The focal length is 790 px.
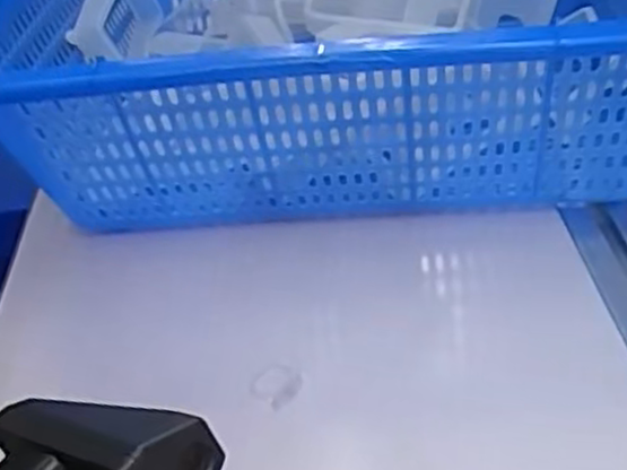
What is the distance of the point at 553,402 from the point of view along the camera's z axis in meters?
0.430

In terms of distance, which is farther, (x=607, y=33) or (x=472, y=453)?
(x=472, y=453)

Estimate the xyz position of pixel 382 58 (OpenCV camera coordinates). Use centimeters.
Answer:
(2.9, -7.2, 32.5)

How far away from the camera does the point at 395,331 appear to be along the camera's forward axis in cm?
45.9

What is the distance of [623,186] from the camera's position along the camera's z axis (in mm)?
400

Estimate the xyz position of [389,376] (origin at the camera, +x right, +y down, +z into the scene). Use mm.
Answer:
(45, 84, 468)

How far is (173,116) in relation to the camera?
37.3 cm

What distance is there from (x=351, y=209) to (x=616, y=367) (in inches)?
6.39

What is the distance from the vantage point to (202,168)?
0.402 m

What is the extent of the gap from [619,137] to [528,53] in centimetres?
8.3

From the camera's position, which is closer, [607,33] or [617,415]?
[607,33]

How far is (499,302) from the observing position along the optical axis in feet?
1.398

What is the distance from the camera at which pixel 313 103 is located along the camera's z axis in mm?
361

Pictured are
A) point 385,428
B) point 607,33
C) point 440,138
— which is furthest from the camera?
point 385,428

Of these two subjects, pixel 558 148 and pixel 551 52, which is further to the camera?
pixel 558 148

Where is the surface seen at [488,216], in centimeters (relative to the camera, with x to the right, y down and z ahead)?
(9.4, -1.0, 41.9)

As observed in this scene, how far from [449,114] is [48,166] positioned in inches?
7.94

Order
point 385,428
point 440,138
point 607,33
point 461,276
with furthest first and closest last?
point 385,428
point 461,276
point 440,138
point 607,33

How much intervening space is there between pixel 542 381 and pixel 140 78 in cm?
26.4

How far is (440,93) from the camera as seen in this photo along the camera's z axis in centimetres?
35.6

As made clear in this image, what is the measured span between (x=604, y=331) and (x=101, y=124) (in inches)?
10.79

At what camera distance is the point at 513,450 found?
446mm

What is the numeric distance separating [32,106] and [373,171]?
16.3 centimetres
